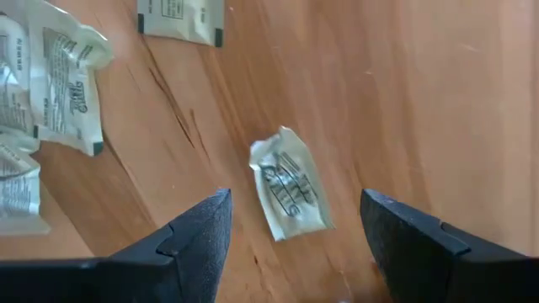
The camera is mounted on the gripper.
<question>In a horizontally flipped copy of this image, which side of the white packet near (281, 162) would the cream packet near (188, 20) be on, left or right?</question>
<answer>right</answer>
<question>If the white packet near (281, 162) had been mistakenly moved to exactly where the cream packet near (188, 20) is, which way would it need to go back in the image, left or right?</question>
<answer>right</answer>
